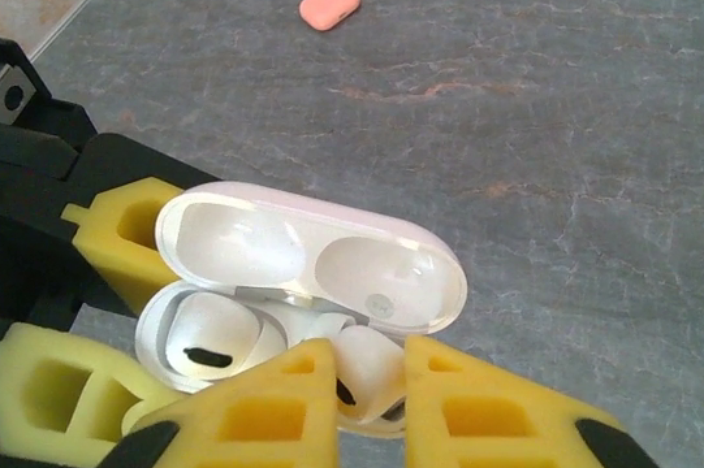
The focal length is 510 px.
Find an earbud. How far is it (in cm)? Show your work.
Position in the image: (370, 359)
Edge pixels: (365, 327), (374, 420)
Span in the image = sqrt((374 - 365)**2 + (420 - 327)**2) = 93 px
Real span ~ 1.6 cm
Depth = focal length * real span / span in the image = 510 * 1.6 / 93 = 8.8 cm
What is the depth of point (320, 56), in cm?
51.0
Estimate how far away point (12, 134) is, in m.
0.102
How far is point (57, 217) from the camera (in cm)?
9.9
